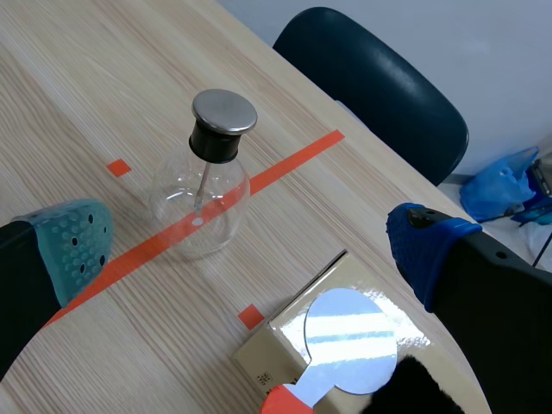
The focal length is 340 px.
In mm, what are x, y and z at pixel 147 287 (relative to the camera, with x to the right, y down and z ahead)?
(-124, 77, 312)

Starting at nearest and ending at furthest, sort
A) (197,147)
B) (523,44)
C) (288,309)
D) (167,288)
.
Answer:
(288,309) → (197,147) → (167,288) → (523,44)

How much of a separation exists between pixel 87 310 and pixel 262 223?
19.4cm

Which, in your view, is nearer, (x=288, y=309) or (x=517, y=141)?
(x=288, y=309)

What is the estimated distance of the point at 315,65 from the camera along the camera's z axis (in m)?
0.69

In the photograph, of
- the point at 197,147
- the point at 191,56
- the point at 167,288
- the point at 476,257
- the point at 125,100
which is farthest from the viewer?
the point at 191,56

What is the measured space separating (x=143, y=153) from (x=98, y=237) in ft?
1.07

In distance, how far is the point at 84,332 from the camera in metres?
0.27

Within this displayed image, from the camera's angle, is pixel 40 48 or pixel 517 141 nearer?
pixel 40 48

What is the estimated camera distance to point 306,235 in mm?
408

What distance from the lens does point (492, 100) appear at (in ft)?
4.47

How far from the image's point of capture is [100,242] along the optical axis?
4.01 inches

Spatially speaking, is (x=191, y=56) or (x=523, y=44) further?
(x=523, y=44)

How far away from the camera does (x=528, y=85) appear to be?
134.1 centimetres

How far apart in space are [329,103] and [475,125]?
116.9 cm

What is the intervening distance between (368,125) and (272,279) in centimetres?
42.2

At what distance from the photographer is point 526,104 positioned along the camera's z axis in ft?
4.69

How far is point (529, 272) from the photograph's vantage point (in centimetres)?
6.5

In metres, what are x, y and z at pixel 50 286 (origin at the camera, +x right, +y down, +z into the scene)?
(-0.060, 0.021, 0.087)

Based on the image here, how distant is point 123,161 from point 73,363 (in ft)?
0.70

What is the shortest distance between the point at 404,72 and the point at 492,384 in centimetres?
65.1

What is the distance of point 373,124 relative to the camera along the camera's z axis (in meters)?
0.65

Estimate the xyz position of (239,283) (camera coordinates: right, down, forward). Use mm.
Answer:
(-43, 80, 345)
